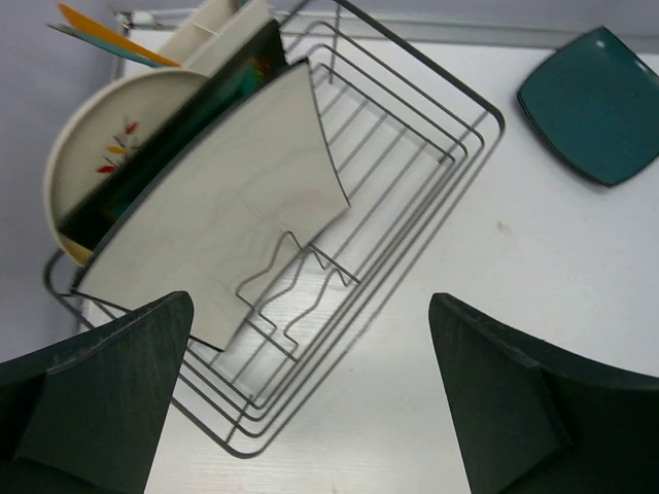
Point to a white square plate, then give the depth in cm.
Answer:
[232,211], 30.9 cm

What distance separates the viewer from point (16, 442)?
0.07 meters

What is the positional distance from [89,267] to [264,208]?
14.4 centimetres

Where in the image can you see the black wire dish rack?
[484,115]

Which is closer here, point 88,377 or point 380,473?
point 88,377

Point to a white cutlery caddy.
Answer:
(221, 25)

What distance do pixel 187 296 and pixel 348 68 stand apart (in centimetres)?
47.2

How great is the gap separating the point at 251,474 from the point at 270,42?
1.352 ft

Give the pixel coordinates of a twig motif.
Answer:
(107, 169)

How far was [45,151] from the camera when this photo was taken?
0.41 metres

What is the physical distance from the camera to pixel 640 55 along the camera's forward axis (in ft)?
1.82

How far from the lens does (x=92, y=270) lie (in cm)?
23.8

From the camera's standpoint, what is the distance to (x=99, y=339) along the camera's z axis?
96 mm

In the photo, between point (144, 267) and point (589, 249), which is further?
point (589, 249)

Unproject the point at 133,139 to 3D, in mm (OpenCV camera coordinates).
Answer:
(-157, -93, 327)

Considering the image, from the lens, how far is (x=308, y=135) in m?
0.33

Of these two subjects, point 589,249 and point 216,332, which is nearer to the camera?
point 216,332

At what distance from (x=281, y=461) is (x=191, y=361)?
0.476ft

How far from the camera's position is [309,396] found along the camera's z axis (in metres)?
0.44

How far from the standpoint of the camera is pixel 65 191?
304 mm

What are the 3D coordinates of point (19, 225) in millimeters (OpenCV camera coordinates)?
(-293, -26, 381)
